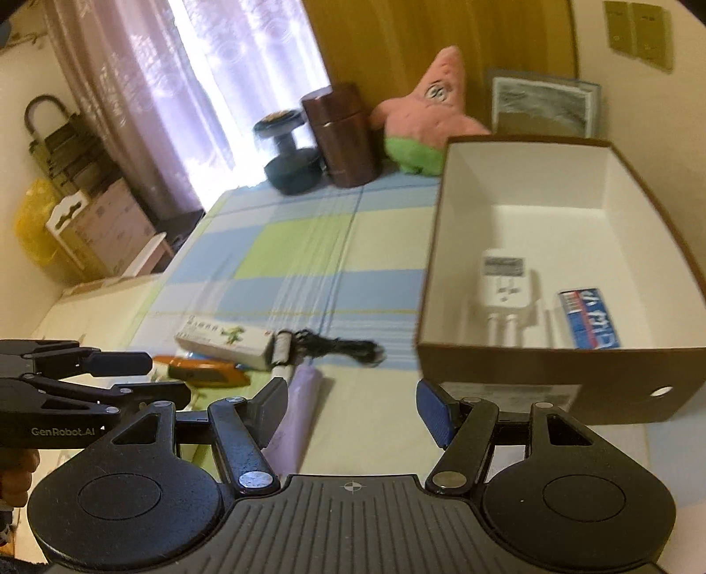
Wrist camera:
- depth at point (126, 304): 110 cm
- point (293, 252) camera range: 51 cm
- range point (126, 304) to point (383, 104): 118 cm
